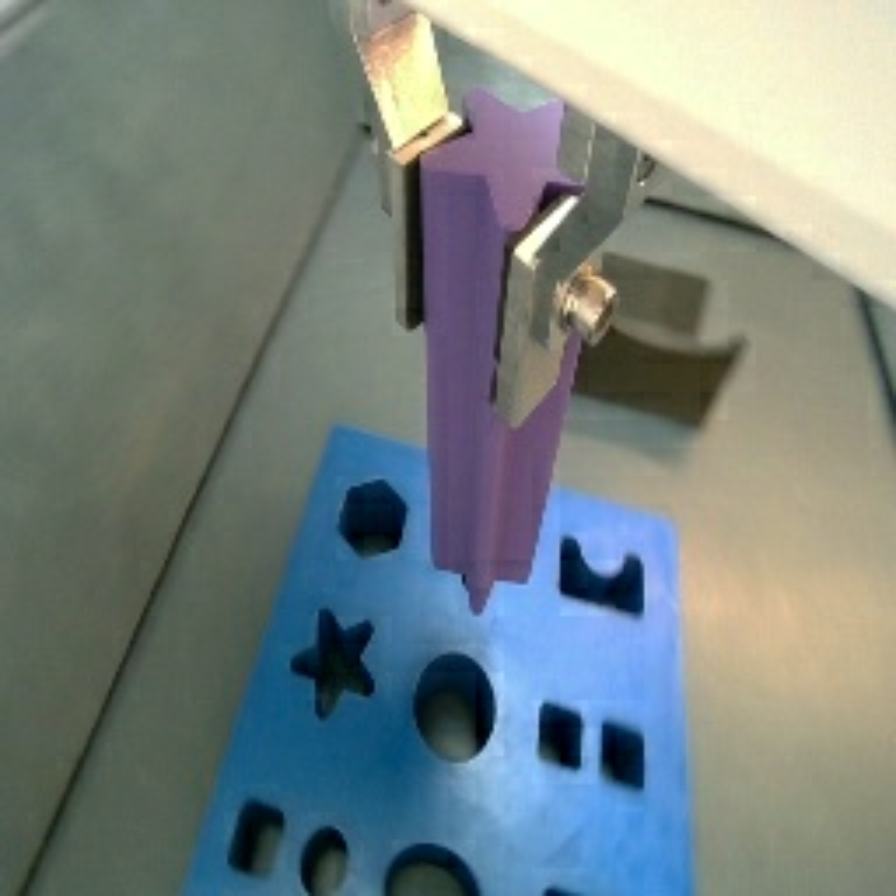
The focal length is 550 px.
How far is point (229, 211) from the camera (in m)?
0.45
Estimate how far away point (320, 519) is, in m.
0.34
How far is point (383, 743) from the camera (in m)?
0.28
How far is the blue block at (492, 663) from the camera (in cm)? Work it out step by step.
Actual span ~ 23.3 cm
Edge pixels: (260, 663), (680, 663)
Span in the image = 680 - 260 = 420 px
Depth = focal length * actual span / span in the image = 550 * 23.3 / 420 = 30.5 cm
